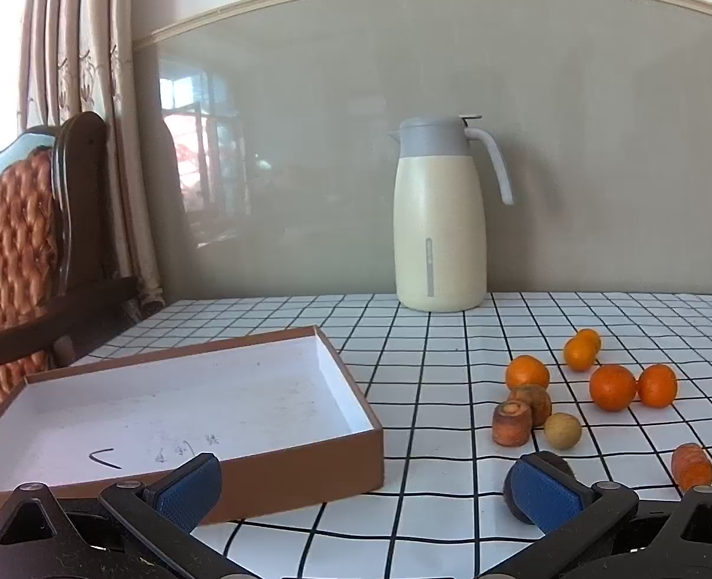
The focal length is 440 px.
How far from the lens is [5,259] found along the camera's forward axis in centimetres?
67.0

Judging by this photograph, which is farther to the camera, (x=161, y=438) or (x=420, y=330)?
(x=420, y=330)

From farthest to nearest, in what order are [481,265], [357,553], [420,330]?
[481,265], [420,330], [357,553]

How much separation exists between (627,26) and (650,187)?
0.30m

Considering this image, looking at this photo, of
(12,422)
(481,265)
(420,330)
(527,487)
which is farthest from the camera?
(481,265)

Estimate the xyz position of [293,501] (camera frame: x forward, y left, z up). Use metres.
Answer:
(0.247, 0.040, -0.128)

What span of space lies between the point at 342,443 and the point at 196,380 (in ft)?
0.77

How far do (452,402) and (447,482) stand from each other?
111mm

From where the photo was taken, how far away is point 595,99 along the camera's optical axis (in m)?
0.61

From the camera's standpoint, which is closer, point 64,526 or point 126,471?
point 64,526

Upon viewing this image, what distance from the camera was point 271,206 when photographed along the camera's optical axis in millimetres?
775

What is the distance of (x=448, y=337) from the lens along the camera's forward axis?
0.52 meters

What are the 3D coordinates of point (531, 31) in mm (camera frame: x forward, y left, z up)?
(610, -285, 445)

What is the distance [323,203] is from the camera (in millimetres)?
755

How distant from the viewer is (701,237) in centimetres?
61.6

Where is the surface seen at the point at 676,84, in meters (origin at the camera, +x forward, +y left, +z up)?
(0.567, -0.552, 0.388)

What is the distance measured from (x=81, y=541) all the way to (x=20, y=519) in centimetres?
2.2

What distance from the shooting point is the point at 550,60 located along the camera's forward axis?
0.62 meters

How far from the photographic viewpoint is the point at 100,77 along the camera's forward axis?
2.314 ft

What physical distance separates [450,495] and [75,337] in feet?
2.17

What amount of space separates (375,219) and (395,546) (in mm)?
589

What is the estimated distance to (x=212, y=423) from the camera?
1.172ft

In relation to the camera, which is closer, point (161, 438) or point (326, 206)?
point (161, 438)
